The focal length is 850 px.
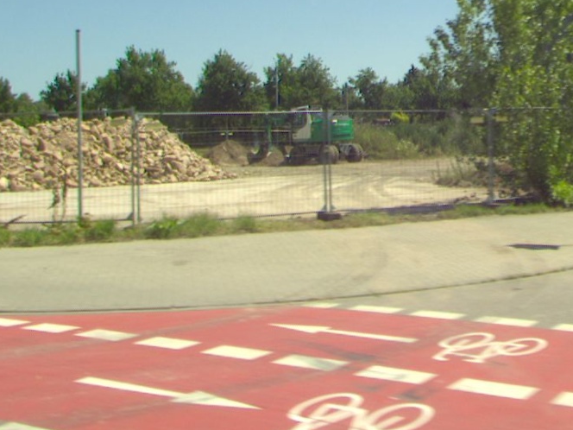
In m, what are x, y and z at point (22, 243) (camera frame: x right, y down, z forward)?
(-4.03, 0.38, 13.94)

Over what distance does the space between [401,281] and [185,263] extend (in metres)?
3.25

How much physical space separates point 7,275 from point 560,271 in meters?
6.81

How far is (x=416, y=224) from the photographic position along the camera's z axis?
1553cm

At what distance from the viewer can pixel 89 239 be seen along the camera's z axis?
1415 centimetres

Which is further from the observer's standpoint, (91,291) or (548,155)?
(548,155)

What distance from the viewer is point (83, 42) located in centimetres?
1413

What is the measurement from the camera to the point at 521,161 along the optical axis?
1773 cm

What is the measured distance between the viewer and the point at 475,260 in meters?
11.1

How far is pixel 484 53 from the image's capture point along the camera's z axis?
18.4 metres

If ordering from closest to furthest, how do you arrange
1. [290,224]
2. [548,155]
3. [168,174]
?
[290,224] < [548,155] < [168,174]

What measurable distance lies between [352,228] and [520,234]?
298 centimetres

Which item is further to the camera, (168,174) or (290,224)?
(168,174)

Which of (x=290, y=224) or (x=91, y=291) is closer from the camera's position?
(x=91, y=291)

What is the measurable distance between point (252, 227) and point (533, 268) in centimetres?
579

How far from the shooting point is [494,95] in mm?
17782

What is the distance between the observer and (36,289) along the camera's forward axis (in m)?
10.2

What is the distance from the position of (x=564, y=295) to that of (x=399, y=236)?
5.54m

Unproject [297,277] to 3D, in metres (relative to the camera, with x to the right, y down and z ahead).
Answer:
(0.15, 0.71, 10.24)

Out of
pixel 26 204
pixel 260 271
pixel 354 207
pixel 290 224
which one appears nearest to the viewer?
pixel 260 271

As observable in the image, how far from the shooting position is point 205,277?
10.5 metres

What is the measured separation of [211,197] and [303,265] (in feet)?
41.5

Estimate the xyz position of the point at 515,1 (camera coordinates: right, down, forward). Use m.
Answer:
(4.61, -4.12, 16.39)
